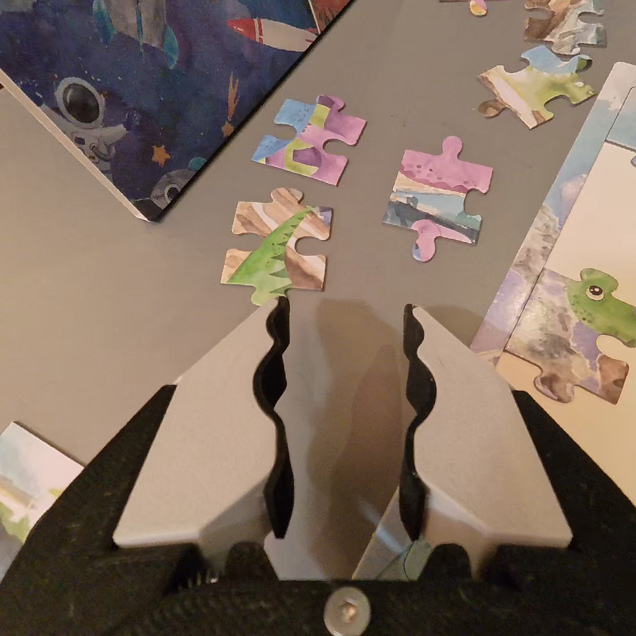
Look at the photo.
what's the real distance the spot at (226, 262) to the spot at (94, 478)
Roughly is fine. Roughly 0.13 meters.
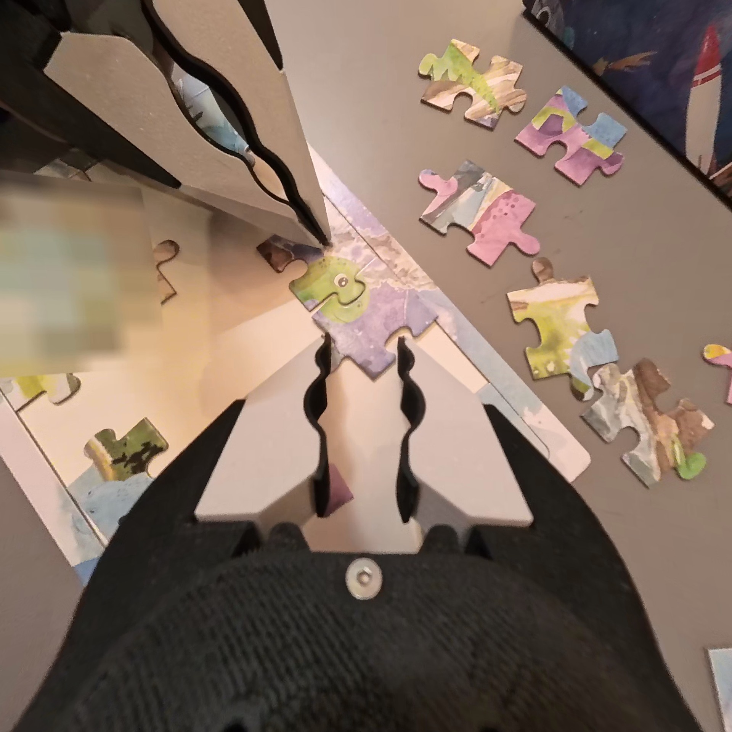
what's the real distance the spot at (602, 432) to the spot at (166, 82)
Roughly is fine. Roughly 0.23 meters.
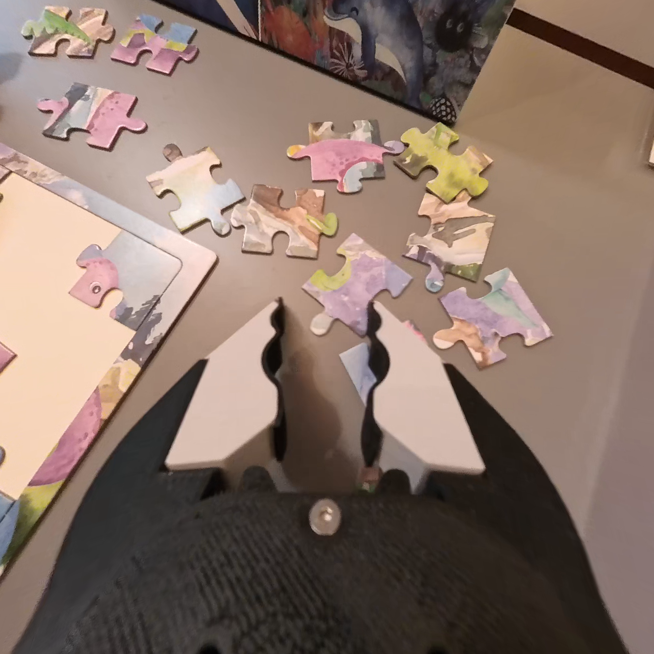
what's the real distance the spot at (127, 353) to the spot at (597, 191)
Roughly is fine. Roughly 0.30 meters.
